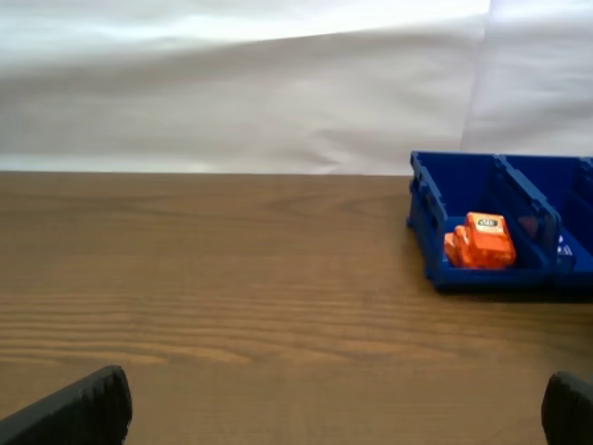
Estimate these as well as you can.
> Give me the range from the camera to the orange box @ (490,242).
About 39.0 cm
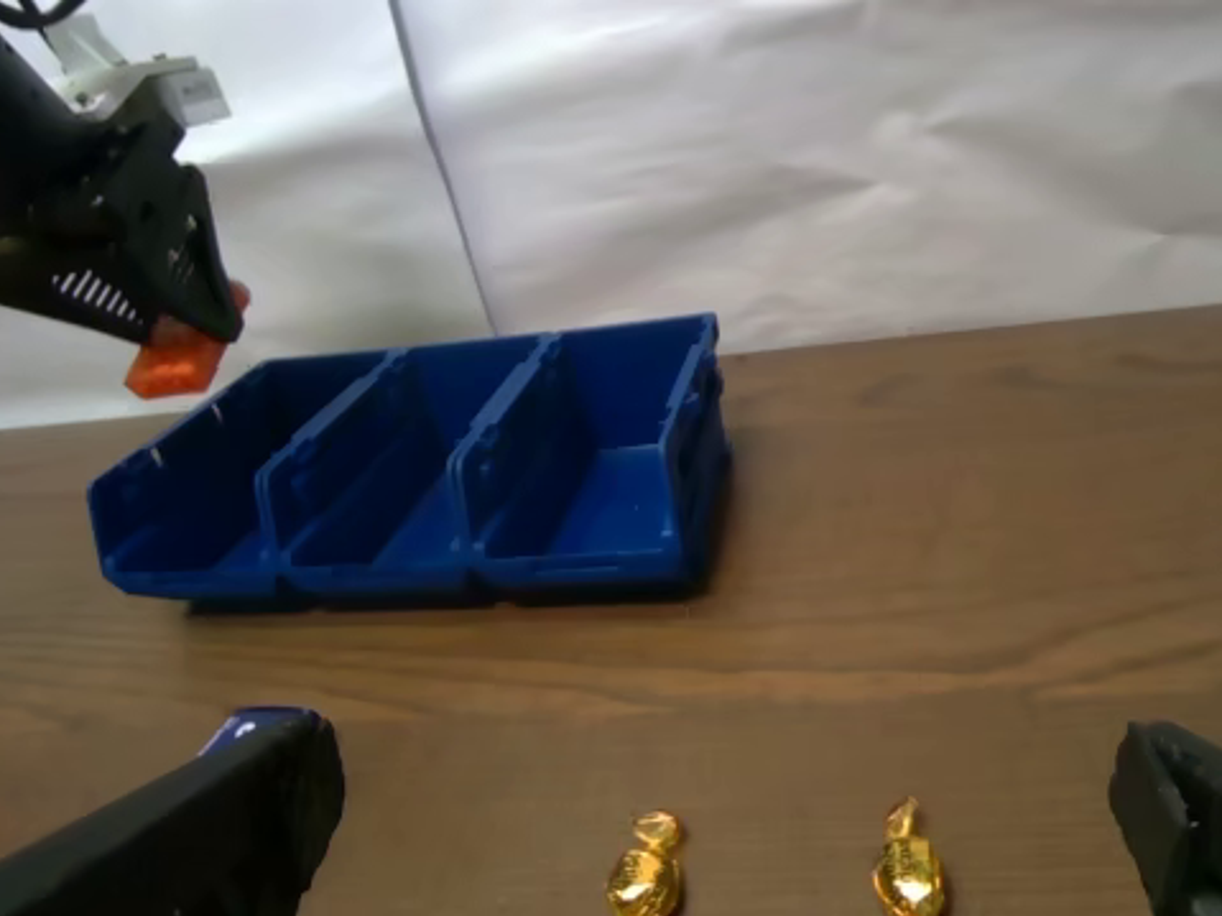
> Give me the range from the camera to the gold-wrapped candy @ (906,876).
About 24.1 cm
